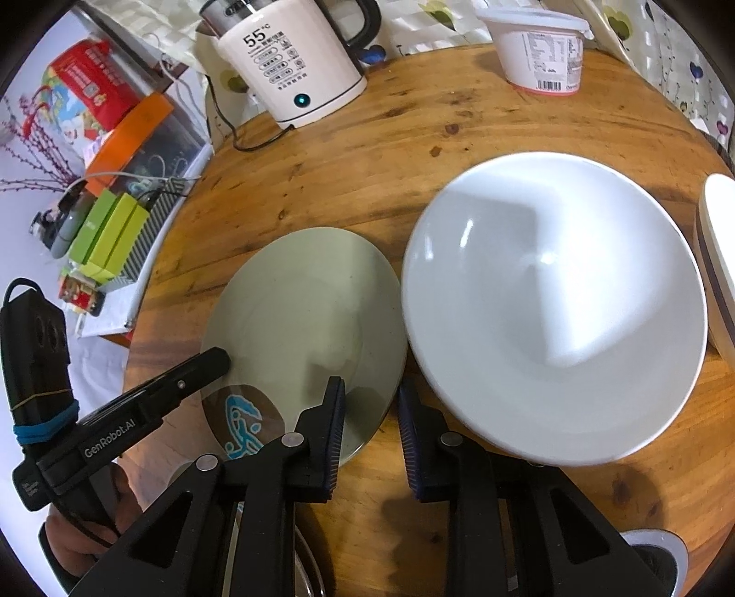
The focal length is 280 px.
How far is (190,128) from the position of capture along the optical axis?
0.48 m

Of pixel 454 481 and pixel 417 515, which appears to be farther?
pixel 417 515

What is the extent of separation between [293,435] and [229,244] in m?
0.23

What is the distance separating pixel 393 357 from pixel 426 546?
0.322ft

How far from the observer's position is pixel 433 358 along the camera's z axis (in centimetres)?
7.8

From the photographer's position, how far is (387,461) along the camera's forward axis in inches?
4.94

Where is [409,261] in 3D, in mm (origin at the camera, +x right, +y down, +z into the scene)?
(14, -16, 90)

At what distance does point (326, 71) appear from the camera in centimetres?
24.7

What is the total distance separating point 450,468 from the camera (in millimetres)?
69

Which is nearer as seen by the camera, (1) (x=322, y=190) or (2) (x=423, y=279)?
(2) (x=423, y=279)

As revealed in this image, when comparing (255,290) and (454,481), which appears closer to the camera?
(454,481)

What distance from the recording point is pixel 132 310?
0.36 metres

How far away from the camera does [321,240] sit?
16.5 centimetres

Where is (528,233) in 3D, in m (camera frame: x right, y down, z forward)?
(0.065, -0.031, 0.097)

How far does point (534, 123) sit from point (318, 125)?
24.6 centimetres

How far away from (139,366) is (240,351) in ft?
0.73

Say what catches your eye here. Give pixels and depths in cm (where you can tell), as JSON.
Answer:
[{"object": "striped box", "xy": [138, 248], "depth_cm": 37.1}, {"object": "white lidded tub", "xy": [542, 51]}, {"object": "grey-green plate", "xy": [303, 312], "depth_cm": 16.2}, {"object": "banded white bowl", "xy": [721, 257]}, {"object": "pink-white kettle", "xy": [294, 60]}, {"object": "wide white bowl", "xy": [551, 303]}]

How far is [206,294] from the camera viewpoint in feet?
0.79
